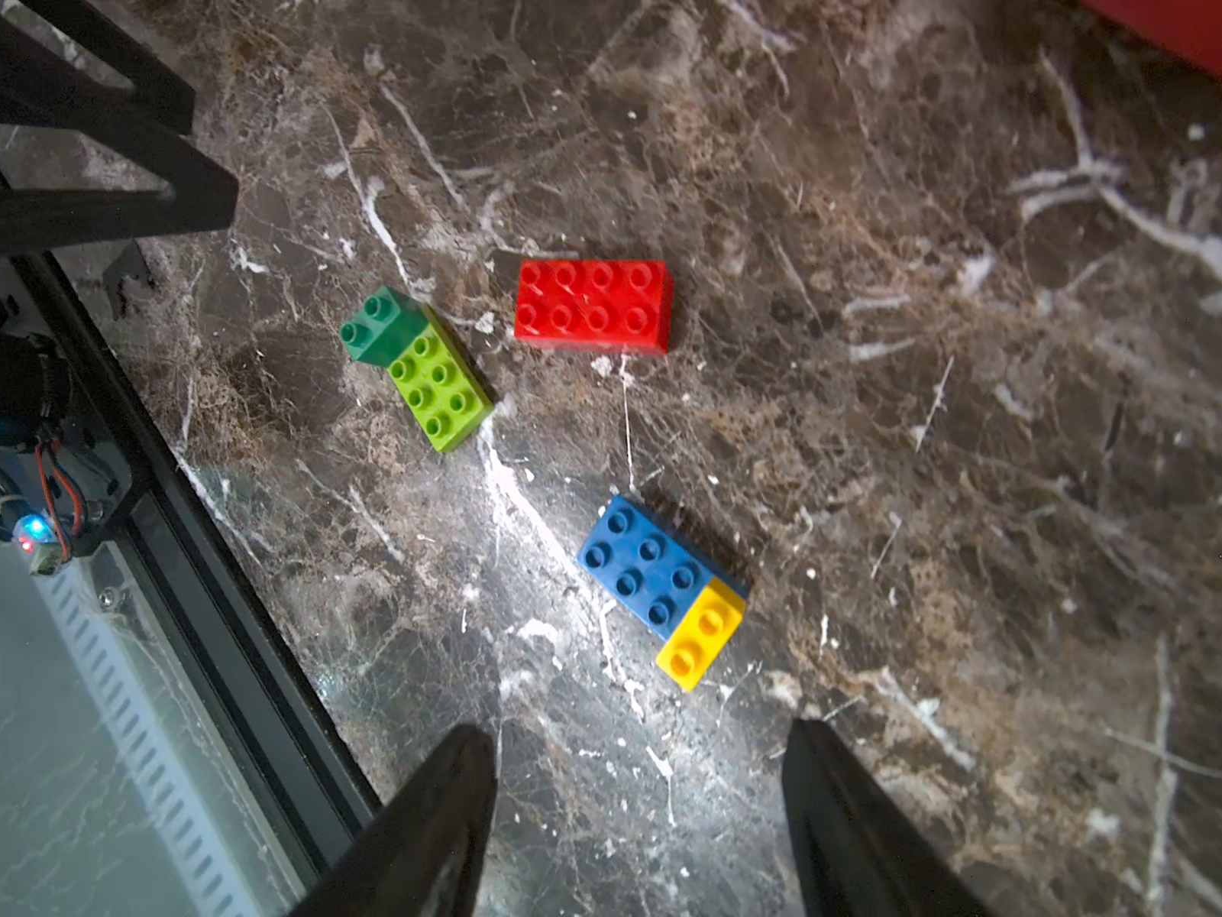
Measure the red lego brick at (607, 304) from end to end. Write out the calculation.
Real size ~ 6.6 cm
Edge pixels: (517, 298), (669, 309)
Apparent size = sqrt((669 - 517)**2 + (309 - 298)**2) = 152 px
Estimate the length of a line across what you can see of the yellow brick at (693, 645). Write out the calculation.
Real size ~ 3.4 cm
Edge pixels: (672, 677), (732, 590)
Apparent size = sqrt((732 - 672)**2 + (677 - 590)**2) = 106 px
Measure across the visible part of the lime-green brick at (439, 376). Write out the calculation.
Real size ~ 3.4 cm
Edge pixels: (403, 399), (465, 360)
Apparent size = sqrt((465 - 403)**2 + (399 - 360)**2) = 73 px
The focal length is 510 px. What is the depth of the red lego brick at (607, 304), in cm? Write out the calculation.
Distance from the camera = focal length * real size / apparent size = 510 * 6.6 / 152 = 22.1 cm
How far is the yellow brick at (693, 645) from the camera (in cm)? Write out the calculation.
Distance from the camera = focal length * real size / apparent size = 510 * 3.4 / 106 = 16.4 cm
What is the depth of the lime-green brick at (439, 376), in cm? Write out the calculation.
Distance from the camera = focal length * real size / apparent size = 510 * 3.4 / 73 = 23.8 cm
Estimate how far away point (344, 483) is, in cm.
26.6
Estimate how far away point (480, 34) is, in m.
0.252
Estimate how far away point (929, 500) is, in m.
0.193
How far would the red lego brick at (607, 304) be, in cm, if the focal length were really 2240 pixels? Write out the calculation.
Distance from the camera = focal length * real size / apparent size = 2240 * 6.6 / 152 = 97.3 cm
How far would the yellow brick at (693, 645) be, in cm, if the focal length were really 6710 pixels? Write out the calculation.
Distance from the camera = focal length * real size / apparent size = 6710 * 3.4 / 106 = 215.2 cm
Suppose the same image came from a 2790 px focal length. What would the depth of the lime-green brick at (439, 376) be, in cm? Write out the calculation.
Distance from the camera = focal length * real size / apparent size = 2790 * 3.4 / 73 = 129.9 cm
